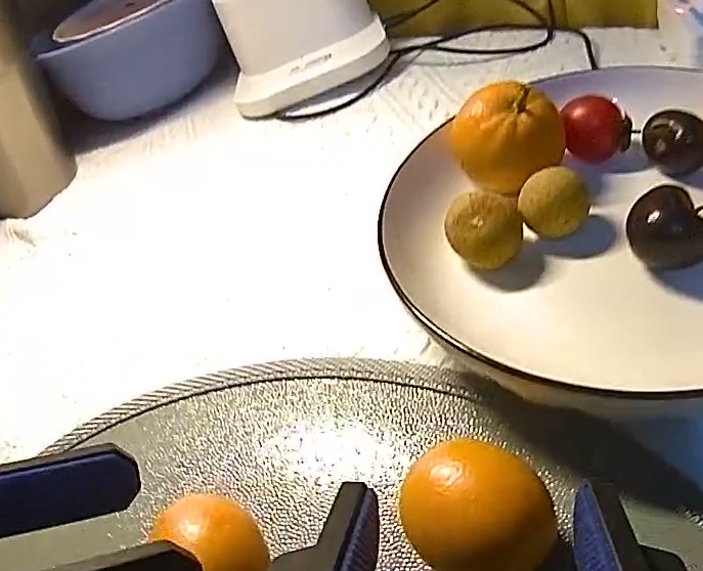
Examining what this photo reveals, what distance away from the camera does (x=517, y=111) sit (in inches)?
8.56

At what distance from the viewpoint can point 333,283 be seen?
24.3cm

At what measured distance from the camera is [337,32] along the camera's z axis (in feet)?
1.275

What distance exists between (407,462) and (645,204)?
0.108 metres

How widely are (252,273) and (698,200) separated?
0.180 m

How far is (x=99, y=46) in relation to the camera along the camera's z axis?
1.194ft

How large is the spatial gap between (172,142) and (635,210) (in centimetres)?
30.2

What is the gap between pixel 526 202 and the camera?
0.675 feet

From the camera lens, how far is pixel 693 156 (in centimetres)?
20.7

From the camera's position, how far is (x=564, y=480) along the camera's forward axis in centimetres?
15.0

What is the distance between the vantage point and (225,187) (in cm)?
32.6

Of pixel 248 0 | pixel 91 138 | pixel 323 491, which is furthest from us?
pixel 91 138

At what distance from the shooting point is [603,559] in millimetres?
89

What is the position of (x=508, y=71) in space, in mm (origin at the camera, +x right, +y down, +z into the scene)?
(86, -125, 341)

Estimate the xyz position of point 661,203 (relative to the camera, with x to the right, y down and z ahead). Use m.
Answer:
(0.095, -0.027, 0.177)

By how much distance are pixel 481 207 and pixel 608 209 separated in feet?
0.176

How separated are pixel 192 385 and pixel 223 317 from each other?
0.034 m

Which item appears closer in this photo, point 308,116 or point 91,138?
point 308,116

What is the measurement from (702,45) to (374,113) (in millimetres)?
181

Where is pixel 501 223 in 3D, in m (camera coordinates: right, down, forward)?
(0.048, -0.020, 0.200)

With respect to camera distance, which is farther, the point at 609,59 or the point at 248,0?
the point at 248,0

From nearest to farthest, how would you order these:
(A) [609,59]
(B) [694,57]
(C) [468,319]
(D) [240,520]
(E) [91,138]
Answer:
1. (D) [240,520]
2. (C) [468,319]
3. (B) [694,57]
4. (A) [609,59]
5. (E) [91,138]

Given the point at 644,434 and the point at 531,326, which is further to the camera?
the point at 531,326
